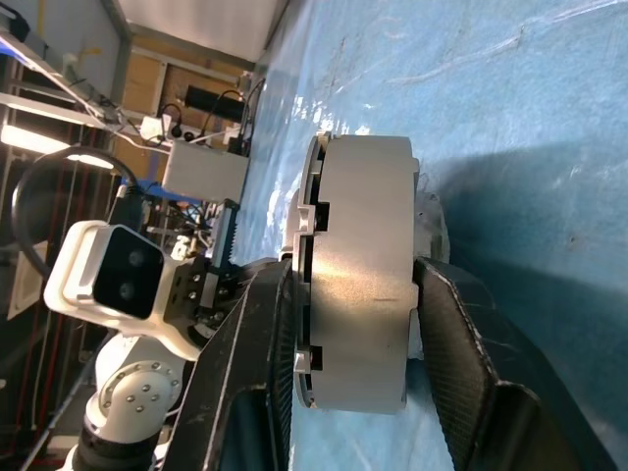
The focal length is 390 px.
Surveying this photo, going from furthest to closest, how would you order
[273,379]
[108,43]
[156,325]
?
1. [108,43]
2. [156,325]
3. [273,379]

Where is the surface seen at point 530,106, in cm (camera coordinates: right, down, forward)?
(6.9, -4.1, 11.9)

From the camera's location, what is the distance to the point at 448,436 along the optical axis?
0.07m

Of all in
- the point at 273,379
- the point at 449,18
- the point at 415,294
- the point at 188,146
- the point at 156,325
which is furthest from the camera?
the point at 188,146

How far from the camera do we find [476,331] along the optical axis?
0.213 feet

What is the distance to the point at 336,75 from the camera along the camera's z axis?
34.7 centimetres

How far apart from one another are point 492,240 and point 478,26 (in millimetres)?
93

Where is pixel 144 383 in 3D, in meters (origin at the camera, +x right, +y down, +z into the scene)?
(-0.114, 0.101, 0.269)

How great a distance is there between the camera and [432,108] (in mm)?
174

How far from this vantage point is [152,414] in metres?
0.28

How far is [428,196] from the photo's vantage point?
0.12 meters

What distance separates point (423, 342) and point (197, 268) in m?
0.16

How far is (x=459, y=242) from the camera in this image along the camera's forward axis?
0.450 ft

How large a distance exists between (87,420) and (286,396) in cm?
28.4

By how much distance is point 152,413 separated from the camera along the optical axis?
0.28m

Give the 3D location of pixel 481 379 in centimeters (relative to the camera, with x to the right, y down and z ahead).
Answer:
(2.7, 2.2, 6.0)

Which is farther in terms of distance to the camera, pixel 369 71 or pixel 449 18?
pixel 369 71

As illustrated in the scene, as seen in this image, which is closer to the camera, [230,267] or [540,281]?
[540,281]

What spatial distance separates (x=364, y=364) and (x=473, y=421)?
0.03 metres

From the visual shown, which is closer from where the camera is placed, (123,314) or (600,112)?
(600,112)

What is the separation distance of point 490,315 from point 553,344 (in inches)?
1.67

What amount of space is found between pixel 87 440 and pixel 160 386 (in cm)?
8.1

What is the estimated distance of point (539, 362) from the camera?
0.198ft
